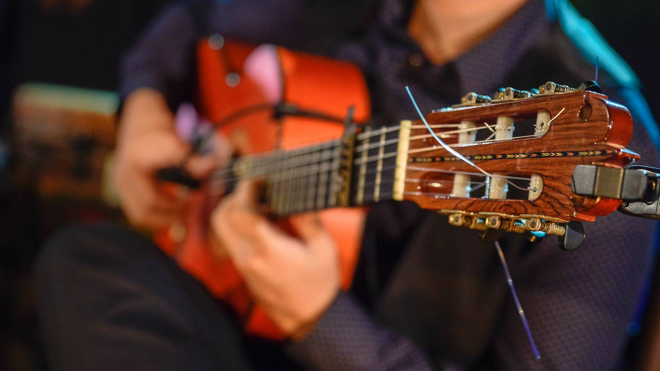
The guitar headstock at (515, 158) is approximately 7.7 cm in width.
The real-world length of the fret wire at (363, 170) comes to approximately 5.7 cm.
